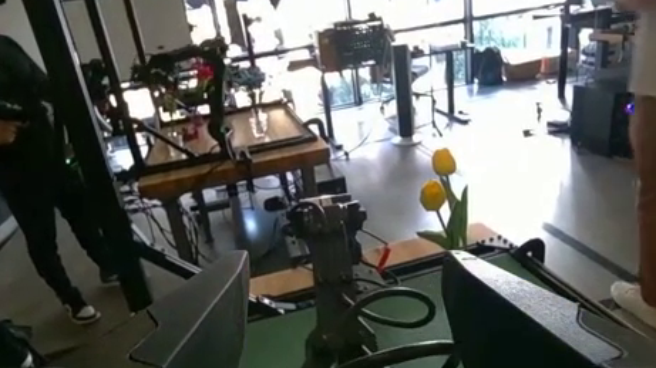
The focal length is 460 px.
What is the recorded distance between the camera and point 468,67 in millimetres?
4796

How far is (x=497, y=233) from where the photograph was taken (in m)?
1.044

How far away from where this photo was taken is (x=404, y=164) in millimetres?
4155

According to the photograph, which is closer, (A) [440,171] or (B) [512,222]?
(A) [440,171]

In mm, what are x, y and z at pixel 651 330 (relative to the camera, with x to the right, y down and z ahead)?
(1298, 590, 1860)

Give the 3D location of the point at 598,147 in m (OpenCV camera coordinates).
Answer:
(2.112, -0.288, 3.660)

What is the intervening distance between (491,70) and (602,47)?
1214 mm

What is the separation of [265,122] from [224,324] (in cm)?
235.0

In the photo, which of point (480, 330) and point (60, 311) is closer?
point (480, 330)

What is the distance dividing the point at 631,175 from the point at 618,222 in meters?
0.756

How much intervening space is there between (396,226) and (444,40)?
8.181 feet

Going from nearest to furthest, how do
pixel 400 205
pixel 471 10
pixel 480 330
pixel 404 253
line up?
pixel 480 330, pixel 404 253, pixel 400 205, pixel 471 10

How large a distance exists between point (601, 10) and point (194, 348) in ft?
14.843

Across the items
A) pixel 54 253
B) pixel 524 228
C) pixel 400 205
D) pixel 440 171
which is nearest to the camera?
pixel 440 171

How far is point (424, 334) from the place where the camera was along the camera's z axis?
2.631 feet

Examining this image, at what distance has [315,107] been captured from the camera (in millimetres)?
4626

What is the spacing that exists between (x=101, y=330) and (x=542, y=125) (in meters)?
3.998

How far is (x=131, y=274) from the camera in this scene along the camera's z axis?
30.21 inches

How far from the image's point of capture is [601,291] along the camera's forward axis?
83.88 inches

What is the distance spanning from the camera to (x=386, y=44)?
447.2 cm

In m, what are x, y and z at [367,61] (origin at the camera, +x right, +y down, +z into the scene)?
(0.379, -1.174, 4.485)

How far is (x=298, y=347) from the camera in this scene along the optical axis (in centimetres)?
81.2
